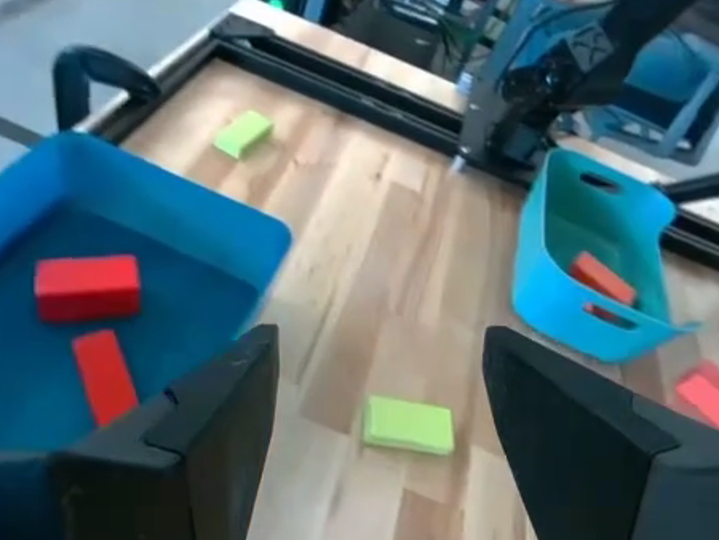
**Treated as a south-up map, would the yellow-green block at (409,425) lie to the south of the red cube at (87,286)?**
no

**A curtain drawn sideways across the camera's view hides the yellow-green block at (409,425) sooner than the red oblong block at (111,393). Was it drawn from the right or left?**
right

**For a person facing the camera, which one is on their left, the red oblong block at (111,393) or the yellow-green block at (409,425)?**
the yellow-green block

